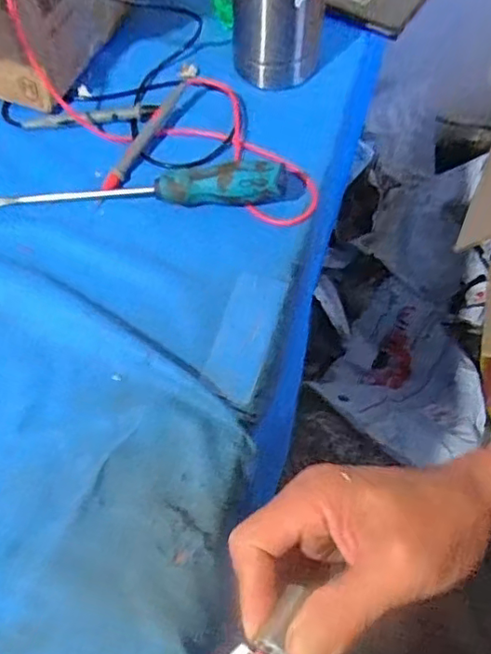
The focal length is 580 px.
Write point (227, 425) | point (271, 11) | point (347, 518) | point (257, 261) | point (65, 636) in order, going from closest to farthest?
point (347, 518)
point (65, 636)
point (227, 425)
point (257, 261)
point (271, 11)

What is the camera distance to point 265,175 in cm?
51.2

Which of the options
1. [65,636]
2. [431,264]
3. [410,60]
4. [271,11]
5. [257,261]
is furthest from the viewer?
[431,264]

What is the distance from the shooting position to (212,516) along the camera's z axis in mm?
374

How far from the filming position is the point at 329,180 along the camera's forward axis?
0.897 m

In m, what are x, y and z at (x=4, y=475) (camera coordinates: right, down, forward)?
(-0.171, 0.105, 0.387)

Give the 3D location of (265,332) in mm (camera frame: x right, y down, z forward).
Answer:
(14, 10, 463)

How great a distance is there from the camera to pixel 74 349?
1.471ft

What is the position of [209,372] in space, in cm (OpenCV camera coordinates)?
(-2.8, 3.8, 43.8)

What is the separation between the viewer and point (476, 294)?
1.119 metres

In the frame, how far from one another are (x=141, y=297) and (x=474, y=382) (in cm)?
78.9

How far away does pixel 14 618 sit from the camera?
1.095ft

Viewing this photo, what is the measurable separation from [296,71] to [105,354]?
32.0cm

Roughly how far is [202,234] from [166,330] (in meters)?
0.097

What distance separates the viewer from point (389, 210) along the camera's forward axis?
1.067 m

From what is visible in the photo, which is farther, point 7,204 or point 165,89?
point 165,89

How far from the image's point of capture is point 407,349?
113.4 centimetres

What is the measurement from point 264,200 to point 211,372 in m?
0.161

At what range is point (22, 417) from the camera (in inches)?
16.41

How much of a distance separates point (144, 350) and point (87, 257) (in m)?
0.107

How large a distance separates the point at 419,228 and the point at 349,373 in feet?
0.890

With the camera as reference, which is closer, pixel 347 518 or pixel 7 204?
pixel 347 518

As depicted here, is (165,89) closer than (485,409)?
Yes
